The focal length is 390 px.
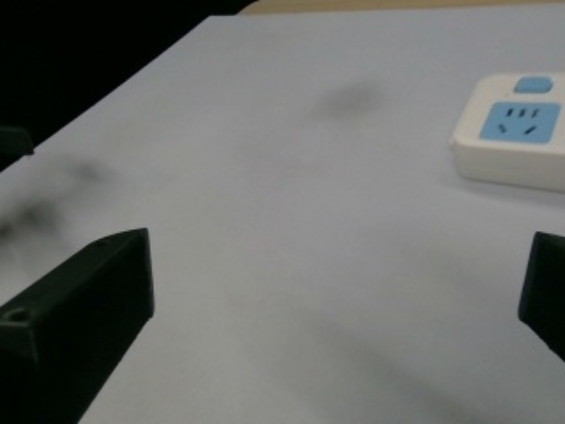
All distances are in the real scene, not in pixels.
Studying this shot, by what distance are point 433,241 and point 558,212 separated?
2.48 inches

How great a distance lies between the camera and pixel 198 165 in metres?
0.356

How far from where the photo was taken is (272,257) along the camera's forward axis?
24.8cm

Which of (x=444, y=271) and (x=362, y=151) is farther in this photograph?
(x=362, y=151)

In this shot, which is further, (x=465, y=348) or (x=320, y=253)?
(x=320, y=253)

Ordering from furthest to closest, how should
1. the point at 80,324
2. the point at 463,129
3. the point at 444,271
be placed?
the point at 463,129, the point at 444,271, the point at 80,324

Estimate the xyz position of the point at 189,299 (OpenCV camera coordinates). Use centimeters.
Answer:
(-6.0, 5.7, 25.3)

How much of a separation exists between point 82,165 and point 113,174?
0.239ft

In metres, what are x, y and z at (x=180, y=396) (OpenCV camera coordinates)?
(-0.055, 0.100, 0.209)

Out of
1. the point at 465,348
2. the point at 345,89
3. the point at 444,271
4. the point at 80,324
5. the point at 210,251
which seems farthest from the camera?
the point at 345,89

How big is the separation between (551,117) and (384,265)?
119mm

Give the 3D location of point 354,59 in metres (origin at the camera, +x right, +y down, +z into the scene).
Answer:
(0.070, -0.150, 0.373)

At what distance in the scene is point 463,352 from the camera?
0.167 m

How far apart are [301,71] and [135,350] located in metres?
0.302

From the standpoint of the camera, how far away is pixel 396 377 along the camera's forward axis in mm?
172

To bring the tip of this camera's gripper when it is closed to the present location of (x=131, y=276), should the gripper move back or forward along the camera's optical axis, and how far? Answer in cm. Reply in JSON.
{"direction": "back", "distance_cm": 3.0}

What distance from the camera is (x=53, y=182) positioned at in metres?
0.455

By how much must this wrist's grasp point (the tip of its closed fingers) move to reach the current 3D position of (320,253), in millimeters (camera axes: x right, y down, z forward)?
(10, 19, 122)

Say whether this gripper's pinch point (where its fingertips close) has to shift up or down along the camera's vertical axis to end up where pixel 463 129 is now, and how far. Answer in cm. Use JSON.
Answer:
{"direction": "up", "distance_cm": 5.4}

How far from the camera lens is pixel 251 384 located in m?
0.198

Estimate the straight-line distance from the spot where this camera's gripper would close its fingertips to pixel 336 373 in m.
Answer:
0.102

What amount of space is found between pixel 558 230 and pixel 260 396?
0.557 feet

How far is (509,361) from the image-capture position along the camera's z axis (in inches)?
6.21

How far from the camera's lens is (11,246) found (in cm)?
39.3

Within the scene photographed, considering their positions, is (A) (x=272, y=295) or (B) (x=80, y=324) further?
(A) (x=272, y=295)

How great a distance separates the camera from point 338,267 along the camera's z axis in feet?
0.731
